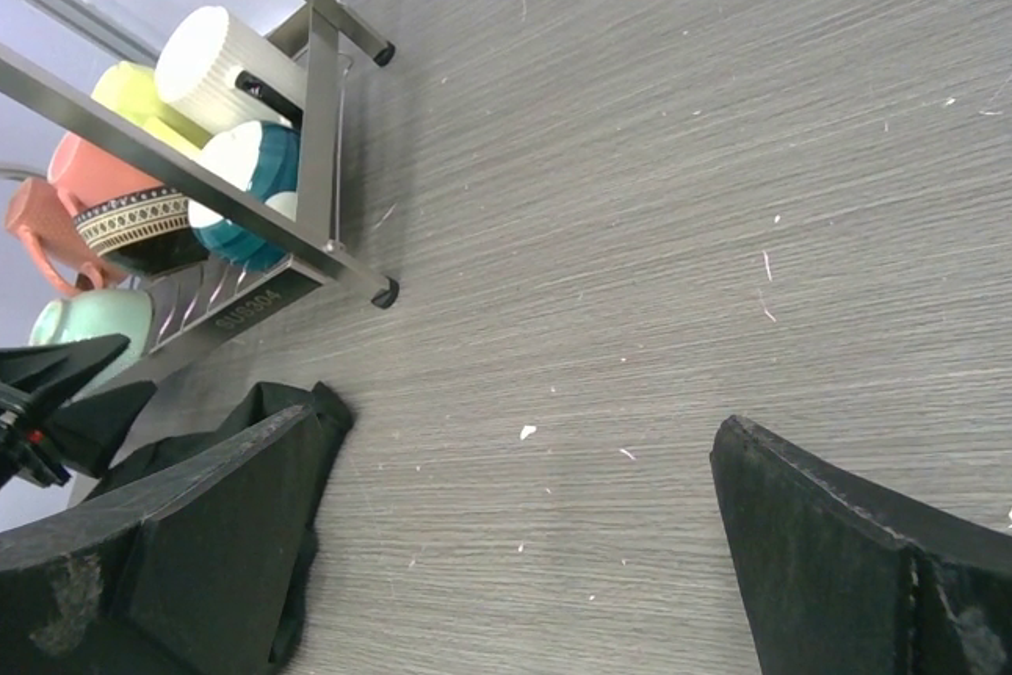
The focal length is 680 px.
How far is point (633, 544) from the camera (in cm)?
31.8
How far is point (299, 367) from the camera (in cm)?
53.0
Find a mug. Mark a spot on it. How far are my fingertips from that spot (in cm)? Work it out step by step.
Where the fingertips would meet: pixel (512, 430), depth ≈ 14.9 cm
Mug: pixel (232, 82), depth ≈ 49.9 cm
Ahead = object depth − fingertip depth = 49.9 − 14.9 = 35.0 cm
Right of the fingertips ≈ -21.5 cm
Down from the fingertips ≈ -21.6 cm
Distance = √(ahead² + right² + down²) = √(35.0² + (-21.5)² + (-21.6)²) = 46.4 cm
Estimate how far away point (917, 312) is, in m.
0.28
